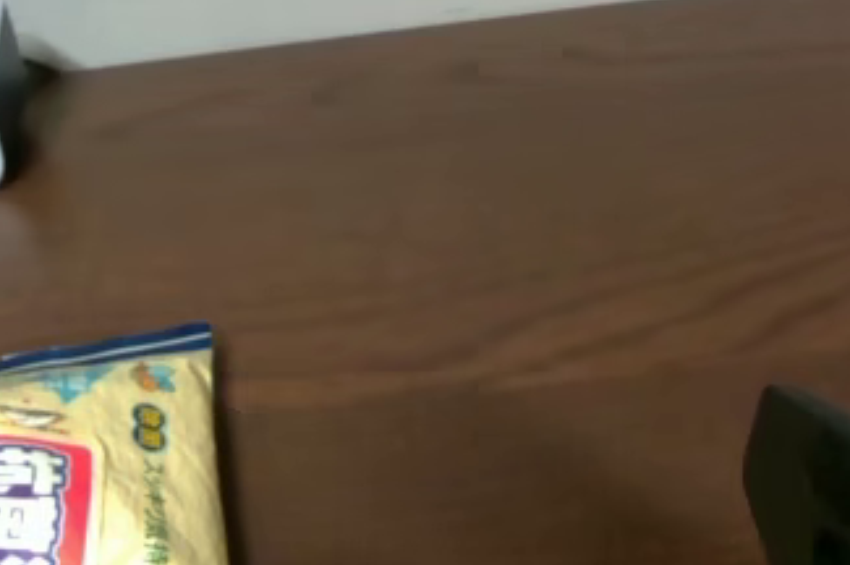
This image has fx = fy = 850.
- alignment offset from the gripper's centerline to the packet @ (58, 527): 6.8 centimeters to the left; 11.6 centimeters down
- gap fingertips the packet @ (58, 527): 16.8 centimeters
